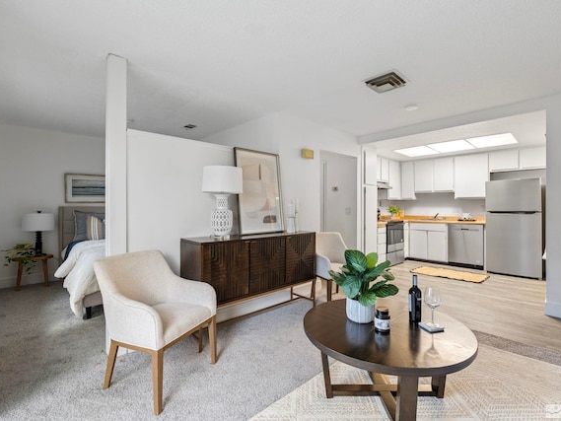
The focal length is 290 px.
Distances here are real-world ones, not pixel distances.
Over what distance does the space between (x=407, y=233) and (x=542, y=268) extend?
2258 mm

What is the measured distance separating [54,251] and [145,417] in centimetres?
406

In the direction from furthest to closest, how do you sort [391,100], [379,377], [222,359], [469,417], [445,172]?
1. [445,172]
2. [391,100]
3. [222,359]
4. [379,377]
5. [469,417]

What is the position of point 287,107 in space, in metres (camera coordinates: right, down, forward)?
(0.09, -1.21, 3.43)

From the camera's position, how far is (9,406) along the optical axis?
1.74 meters

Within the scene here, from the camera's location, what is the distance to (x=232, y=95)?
3.07m

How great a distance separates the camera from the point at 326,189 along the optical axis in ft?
15.5

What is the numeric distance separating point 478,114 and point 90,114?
478cm

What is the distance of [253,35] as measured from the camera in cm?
201

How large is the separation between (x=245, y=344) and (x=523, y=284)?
430 centimetres

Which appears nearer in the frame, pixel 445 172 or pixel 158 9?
pixel 158 9

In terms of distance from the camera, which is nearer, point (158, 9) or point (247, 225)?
point (158, 9)

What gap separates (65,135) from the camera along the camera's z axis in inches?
185

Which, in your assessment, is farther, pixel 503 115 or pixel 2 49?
pixel 503 115

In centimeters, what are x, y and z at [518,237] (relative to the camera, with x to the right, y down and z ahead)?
(392, 44, 467)

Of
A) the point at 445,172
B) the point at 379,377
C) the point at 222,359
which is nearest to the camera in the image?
the point at 379,377

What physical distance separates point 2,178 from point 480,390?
5.95 meters

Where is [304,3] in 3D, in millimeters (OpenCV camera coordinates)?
(139, -1195, 1679)

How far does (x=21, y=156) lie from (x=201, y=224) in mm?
3410

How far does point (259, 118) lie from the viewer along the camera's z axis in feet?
12.6

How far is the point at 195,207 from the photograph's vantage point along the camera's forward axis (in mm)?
2946

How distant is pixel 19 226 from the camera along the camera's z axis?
437cm

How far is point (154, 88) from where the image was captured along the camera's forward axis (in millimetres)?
2933
